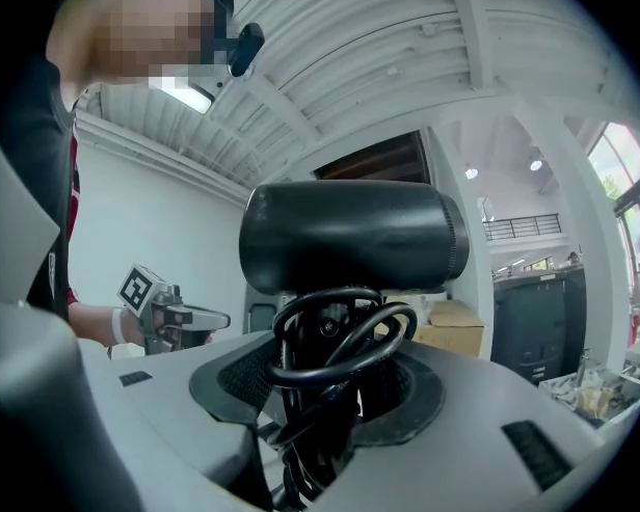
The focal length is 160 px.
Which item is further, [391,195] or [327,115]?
[327,115]

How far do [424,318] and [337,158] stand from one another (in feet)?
5.485

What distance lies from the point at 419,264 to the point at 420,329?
0.766m

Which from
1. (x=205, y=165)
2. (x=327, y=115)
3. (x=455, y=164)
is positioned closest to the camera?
(x=455, y=164)

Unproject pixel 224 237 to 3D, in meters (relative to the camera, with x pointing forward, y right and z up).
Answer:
(2.088, -1.387, 0.269)

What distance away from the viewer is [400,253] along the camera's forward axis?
82 millimetres

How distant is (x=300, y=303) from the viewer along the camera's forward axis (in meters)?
0.088

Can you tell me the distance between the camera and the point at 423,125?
1.000m

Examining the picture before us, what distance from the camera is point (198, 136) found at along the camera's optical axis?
4.488 feet

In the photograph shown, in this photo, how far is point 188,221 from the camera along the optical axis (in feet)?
5.494

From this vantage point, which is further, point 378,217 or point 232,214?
point 232,214

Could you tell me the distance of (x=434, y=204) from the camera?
82 mm

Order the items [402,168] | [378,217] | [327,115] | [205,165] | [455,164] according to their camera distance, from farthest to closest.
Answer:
[205,165]
[402,168]
[327,115]
[455,164]
[378,217]

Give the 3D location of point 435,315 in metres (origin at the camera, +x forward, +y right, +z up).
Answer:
(0.733, 0.646, -0.334)

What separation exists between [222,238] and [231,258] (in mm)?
312

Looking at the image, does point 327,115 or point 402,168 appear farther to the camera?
point 402,168

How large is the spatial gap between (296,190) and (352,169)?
1964 mm

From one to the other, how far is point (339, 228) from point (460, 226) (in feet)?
0.263

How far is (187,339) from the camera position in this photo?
0.200 m

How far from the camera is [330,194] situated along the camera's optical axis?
0.288 ft

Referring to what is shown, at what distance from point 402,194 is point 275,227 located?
0.078 m

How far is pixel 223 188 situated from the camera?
75.95 inches

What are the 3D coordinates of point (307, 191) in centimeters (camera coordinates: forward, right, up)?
(8.9, -0.8, 3.8)
